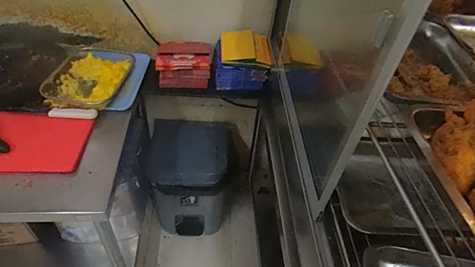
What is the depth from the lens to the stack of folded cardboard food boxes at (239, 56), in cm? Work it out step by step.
Edge pixels: (243, 29), (243, 90)
Real span across the view ≈ 21.3 cm
Apparent span = 90 − 29 = 61 px
Focal length ≈ 320 px
Depth = focal length × real span / apparent span = 320 × 21.3 / 61 = 111.7 cm
